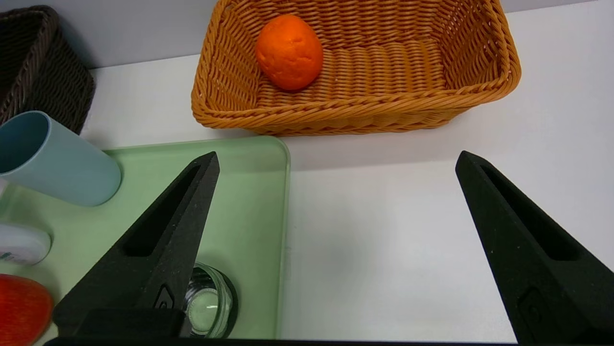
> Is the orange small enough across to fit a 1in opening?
nope
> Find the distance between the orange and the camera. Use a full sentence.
The depth of the orange is 12.5in.
